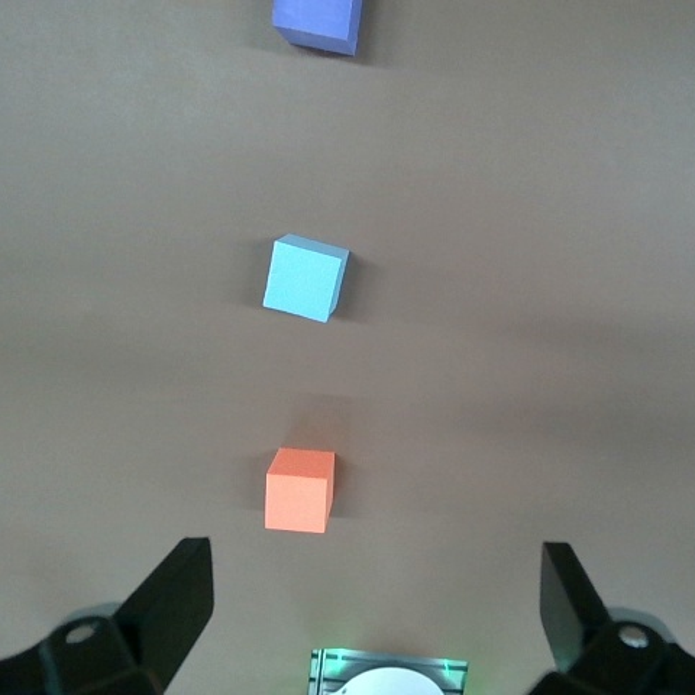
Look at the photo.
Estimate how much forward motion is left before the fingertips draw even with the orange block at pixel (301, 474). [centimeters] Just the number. 38.5
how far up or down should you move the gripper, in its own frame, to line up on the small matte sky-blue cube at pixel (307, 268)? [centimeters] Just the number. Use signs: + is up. 9.2
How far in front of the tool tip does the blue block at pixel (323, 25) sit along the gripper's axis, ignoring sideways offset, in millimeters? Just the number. 302
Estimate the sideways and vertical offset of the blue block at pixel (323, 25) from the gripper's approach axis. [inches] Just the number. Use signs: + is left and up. (2.4, 11.0)
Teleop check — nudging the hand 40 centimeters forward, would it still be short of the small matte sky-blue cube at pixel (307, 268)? no
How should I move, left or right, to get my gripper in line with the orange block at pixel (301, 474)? left
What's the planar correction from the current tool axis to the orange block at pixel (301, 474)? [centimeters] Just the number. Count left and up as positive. (10.3, -10.9)
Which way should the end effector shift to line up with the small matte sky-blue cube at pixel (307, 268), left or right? left
